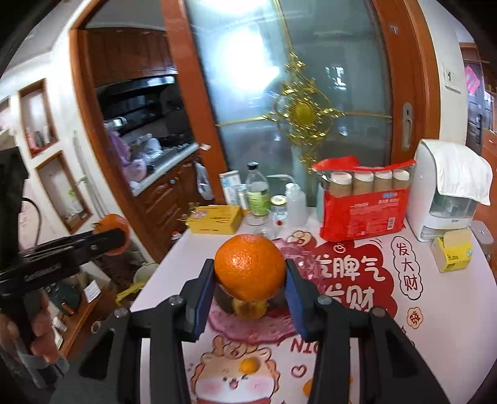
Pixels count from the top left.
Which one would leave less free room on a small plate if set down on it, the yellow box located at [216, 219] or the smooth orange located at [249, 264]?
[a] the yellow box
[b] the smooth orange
[a]
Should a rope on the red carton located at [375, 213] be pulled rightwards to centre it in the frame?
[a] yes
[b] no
[b]
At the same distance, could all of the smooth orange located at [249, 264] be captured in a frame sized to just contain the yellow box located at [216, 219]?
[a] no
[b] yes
[b]
